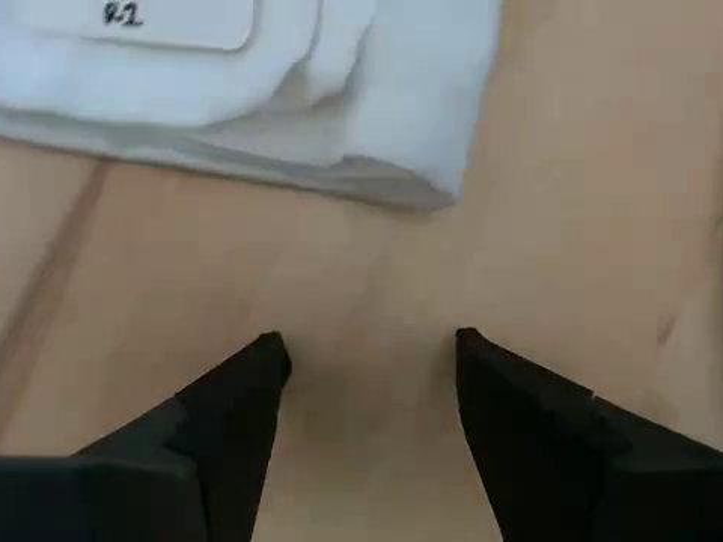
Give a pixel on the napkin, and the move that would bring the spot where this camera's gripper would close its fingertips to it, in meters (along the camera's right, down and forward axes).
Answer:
(216, 91), offset (-0.031, -0.057, -0.013)

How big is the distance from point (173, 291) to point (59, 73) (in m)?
0.05

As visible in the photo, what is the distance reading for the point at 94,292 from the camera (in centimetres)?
9.7

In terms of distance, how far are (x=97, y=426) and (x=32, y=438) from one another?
14mm

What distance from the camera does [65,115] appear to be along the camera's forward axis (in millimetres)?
95

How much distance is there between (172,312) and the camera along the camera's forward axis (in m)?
0.10

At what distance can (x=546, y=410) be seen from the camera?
7.3 centimetres

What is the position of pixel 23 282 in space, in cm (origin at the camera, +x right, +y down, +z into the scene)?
(-7.0, 0.2, 9.6)

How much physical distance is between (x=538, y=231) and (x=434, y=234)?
2.2cm

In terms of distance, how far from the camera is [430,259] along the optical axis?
4.04 inches

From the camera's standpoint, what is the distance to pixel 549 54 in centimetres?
10.5

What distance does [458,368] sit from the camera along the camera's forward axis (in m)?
0.10

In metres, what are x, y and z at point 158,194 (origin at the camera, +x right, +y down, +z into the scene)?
(-0.042, -0.016, 0.098)

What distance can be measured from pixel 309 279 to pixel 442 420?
40 millimetres

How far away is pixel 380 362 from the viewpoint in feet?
0.33
